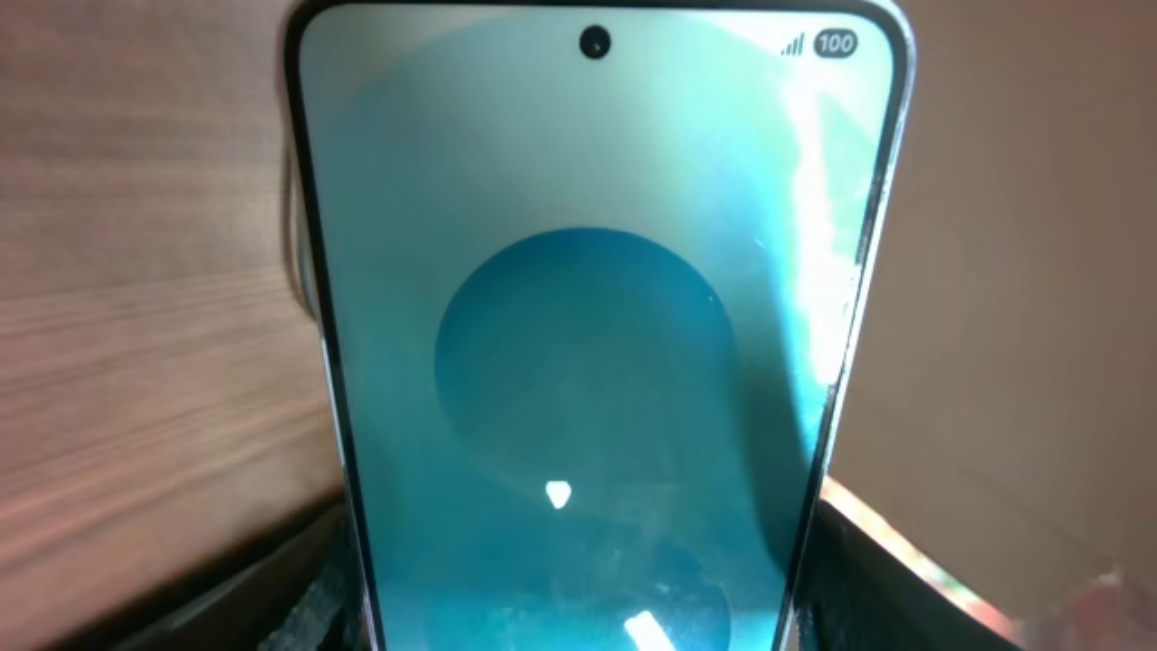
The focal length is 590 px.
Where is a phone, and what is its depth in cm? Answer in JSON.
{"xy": [597, 170], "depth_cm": 7.2}
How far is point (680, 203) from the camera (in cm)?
7.3
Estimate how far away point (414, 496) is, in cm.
8.8
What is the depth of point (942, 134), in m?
0.701
